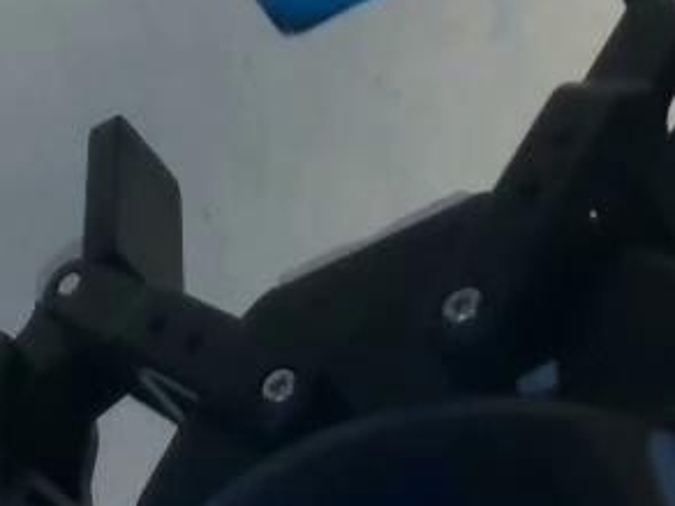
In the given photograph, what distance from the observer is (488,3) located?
0.395 meters

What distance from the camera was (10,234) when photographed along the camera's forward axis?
1.465 feet

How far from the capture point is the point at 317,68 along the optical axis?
0.407 meters

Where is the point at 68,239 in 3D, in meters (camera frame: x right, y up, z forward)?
(-0.087, 0.004, 0.448)

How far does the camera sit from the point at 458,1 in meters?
0.394

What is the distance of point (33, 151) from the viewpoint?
0.424 m

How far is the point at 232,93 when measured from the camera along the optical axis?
41.2 cm

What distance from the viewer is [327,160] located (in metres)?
0.430

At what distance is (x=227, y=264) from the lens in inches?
18.01

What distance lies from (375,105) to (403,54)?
1.9 centimetres

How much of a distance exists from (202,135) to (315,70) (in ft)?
0.135

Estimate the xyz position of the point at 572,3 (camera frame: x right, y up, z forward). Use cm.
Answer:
(6.4, 6.9, 39.6)

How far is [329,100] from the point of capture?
0.415m

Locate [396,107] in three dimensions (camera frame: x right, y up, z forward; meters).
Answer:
(0.017, 0.043, 0.417)
